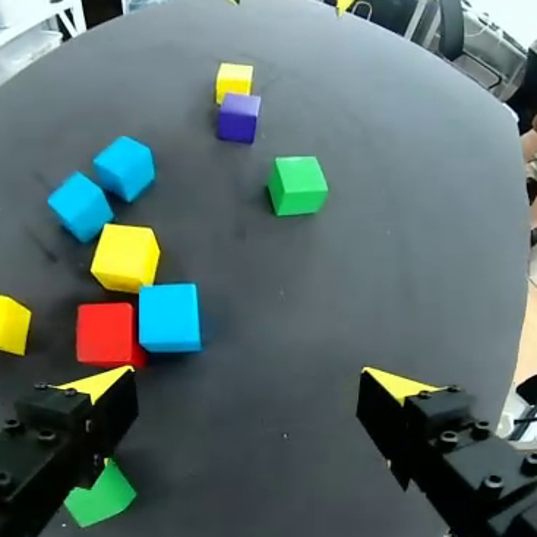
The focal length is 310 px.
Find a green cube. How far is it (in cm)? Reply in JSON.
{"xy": [296, 183], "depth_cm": 19.2}
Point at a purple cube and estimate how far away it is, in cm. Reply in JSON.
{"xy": [240, 107], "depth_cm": 22.1}
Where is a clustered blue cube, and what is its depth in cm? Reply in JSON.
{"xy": [81, 205], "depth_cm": 17.2}
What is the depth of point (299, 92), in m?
0.288
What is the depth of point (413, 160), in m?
0.262
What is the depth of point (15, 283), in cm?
17.4
